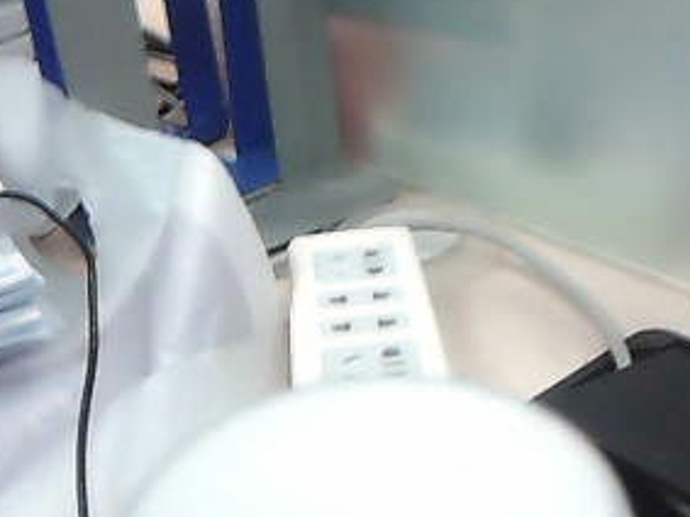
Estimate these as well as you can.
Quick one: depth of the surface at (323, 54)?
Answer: 62.0 centimetres or so.
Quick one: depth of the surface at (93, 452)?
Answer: 34.9 centimetres or so.
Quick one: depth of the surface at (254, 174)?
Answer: 62.9 centimetres or so.
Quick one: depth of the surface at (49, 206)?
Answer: 43.9 centimetres or so.
